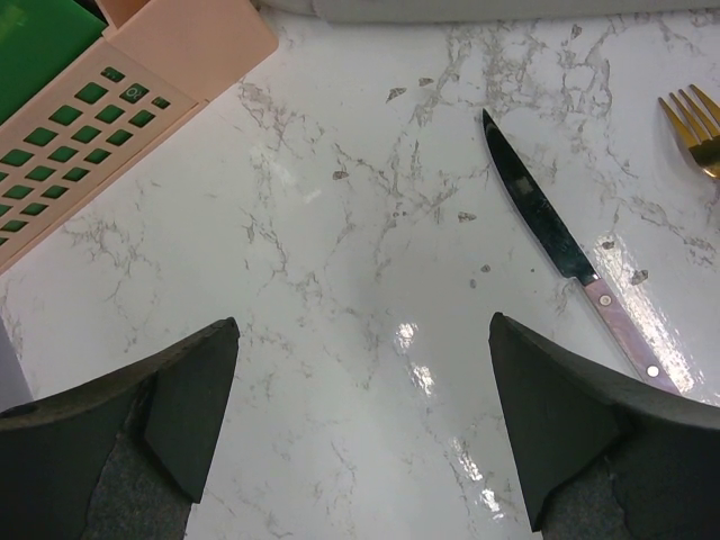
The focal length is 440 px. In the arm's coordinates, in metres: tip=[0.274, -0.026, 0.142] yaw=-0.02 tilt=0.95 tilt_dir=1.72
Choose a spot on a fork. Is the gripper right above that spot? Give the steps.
Fork: pixel (699, 134)
Going straight down, the gripper lands at: (413, 312)
Gap right in the image ≈ 0.159 m
Gap up in the image ≈ 0.097 m
Image right, in the arm's axes = (cos(yaw), sin(yaw)) = (cos(-0.02), sin(-0.02)) = (1.000, -0.020)
Image up, in the arm's axes = (-sin(yaw), cos(yaw)) = (0.020, 1.000)
Move = gap right * image right + gap up * image up = 0.159 * (1.000, -0.020) + 0.097 * (0.020, 1.000) = (0.161, 0.094) m
New position = tip + move = (0.274, -0.026) + (0.161, 0.094) = (0.435, 0.068) m
Length of the move = sqrt(0.161^2 + 0.094^2) = 0.186 m
Lined up (within 0.02 m)? 0.186 >= 0.02, so no
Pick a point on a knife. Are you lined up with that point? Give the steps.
Knife: pixel (525, 194)
Going straight down, the gripper lands at: (413, 312)
Gap right in the image ≈ 0.069 m
Gap up in the image ≈ 0.069 m
Image right, in the arm's axes = (cos(yaw), sin(yaw)) = (cos(-0.02), sin(-0.02)) = (1.000, -0.020)
Image up, in the arm's axes = (-sin(yaw), cos(yaw)) = (0.020, 1.000)
Move = gap right * image right + gap up * image up = 0.069 * (1.000, -0.020) + 0.069 * (0.020, 1.000) = (0.070, 0.068) m
New position = tip + move = (0.274, -0.026) + (0.070, 0.068) = (0.344, 0.042) m
Length of the move = sqrt(0.070^2 + 0.068^2) = 0.098 m
Lined up (within 0.02 m)? 0.098 >= 0.02, so no
